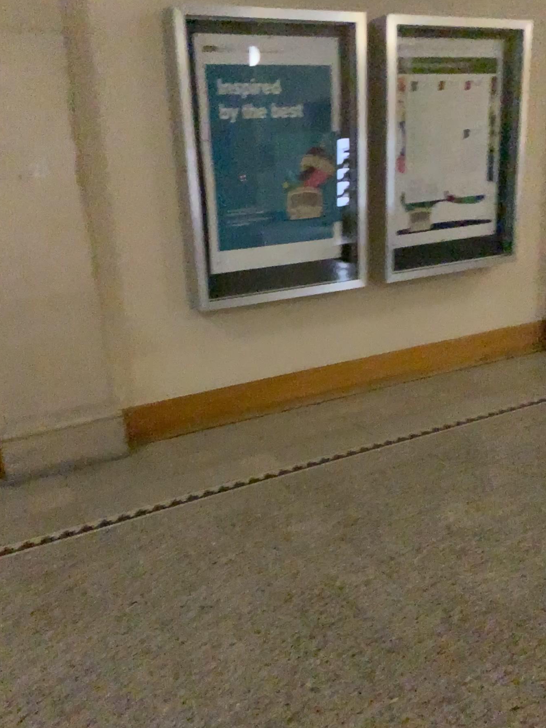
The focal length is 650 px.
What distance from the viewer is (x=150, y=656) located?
80.3 inches

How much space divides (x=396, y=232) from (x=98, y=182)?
1.87 metres

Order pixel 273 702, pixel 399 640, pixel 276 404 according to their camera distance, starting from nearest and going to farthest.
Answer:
pixel 273 702 → pixel 399 640 → pixel 276 404

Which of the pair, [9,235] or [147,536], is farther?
[9,235]

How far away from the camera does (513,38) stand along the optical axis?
13.5 feet

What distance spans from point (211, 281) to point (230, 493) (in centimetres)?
121

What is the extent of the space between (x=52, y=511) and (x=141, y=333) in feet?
3.49

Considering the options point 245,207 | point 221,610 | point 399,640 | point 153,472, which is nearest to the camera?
point 399,640

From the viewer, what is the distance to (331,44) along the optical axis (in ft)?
11.7

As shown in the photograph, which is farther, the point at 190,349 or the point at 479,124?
the point at 479,124

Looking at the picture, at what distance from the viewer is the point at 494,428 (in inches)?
142

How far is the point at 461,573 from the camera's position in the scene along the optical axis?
238 cm

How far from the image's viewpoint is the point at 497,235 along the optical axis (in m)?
4.44

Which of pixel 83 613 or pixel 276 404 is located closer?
pixel 83 613

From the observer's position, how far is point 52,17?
291cm

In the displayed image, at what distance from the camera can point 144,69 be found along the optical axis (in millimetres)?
3203

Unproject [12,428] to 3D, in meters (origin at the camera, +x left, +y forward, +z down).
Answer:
(1.29, 3.21, 0.32)

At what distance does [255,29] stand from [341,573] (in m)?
2.69

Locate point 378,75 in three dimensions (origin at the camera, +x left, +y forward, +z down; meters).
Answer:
(-0.61, 3.77, -1.67)

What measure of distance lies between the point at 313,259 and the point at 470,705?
8.52ft

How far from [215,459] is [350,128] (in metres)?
2.06

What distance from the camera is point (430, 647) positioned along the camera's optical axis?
2.03 metres

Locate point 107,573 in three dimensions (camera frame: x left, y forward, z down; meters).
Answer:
(0.63, 2.48, 0.80)
